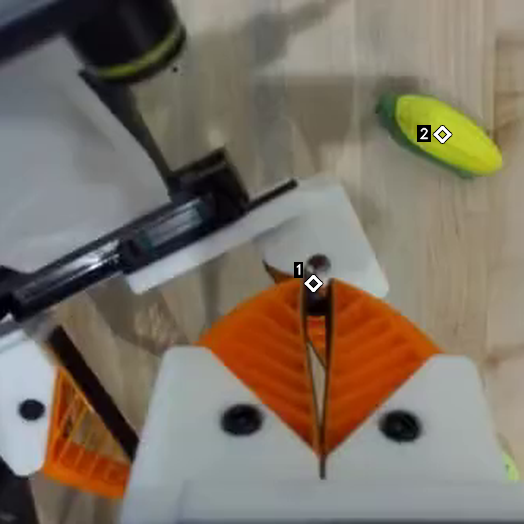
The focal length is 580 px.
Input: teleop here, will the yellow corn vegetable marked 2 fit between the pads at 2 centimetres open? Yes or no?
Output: no
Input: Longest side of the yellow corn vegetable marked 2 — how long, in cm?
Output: 9.0
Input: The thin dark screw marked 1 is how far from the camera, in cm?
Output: 19.0
